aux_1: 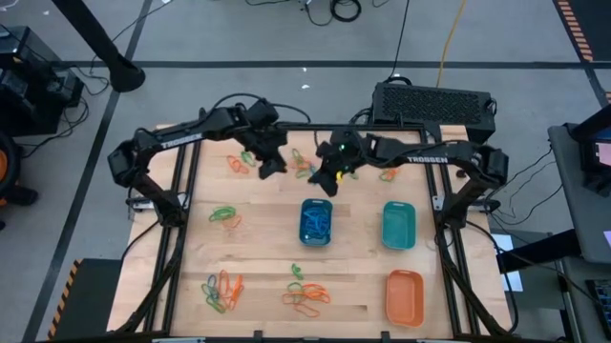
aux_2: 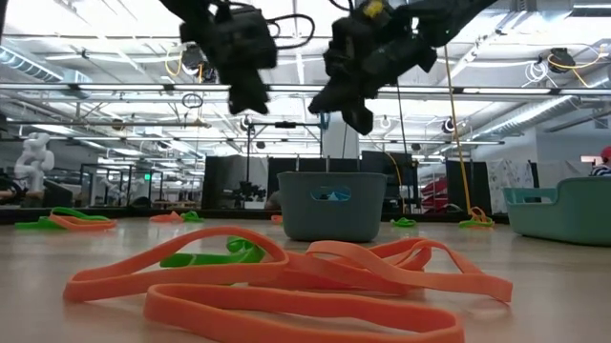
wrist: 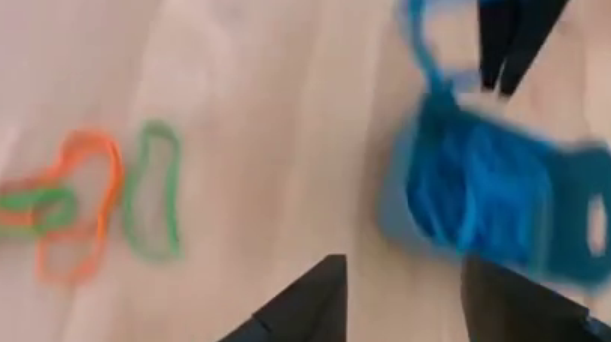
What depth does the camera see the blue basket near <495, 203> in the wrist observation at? 29.4 cm
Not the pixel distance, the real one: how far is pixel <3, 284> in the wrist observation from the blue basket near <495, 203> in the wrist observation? 26.9 cm
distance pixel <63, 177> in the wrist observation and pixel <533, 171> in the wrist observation 27.8 cm
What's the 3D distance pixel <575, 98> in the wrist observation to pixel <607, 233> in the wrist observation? 14.1 cm
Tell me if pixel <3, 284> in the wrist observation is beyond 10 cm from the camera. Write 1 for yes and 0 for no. 1
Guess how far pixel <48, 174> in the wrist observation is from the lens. 26.5 cm
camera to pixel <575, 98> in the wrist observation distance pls 38.6 cm
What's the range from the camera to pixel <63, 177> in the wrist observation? 26.7 cm
